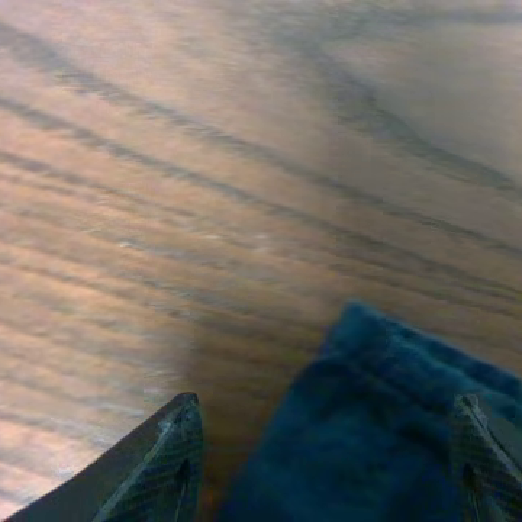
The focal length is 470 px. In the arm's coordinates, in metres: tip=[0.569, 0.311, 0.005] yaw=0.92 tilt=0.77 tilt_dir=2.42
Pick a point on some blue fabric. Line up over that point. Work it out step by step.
Blue fabric: at (347, 464)
Going straight down, the gripper lands at: (320, 431)
Offset right in the image: about 0.006 m
Offset up in the image: about -0.007 m
Image right, in the arm's axes = (cos(yaw), sin(yaw)) = (cos(0.92), sin(0.92)) = (0.606, 0.796)
Image up, in the arm's axes = (-sin(yaw), cos(yaw)) = (-0.796, 0.606)
Move = offset right * image right + offset up * image up = 0.006 * (0.606, 0.796) + (-0.007) * (-0.796, 0.606) = (0.009, 0.001) m
Target = tip + move = (0.569, 0.311) + (0.009, 0.001) = (0.578, 0.312) m
Distance to move = sqrt(0.009^2 + 0.001^2) = 0.009 m
Lined up before the move (within 0.02 m)? 0.009 < 0.02, so yes
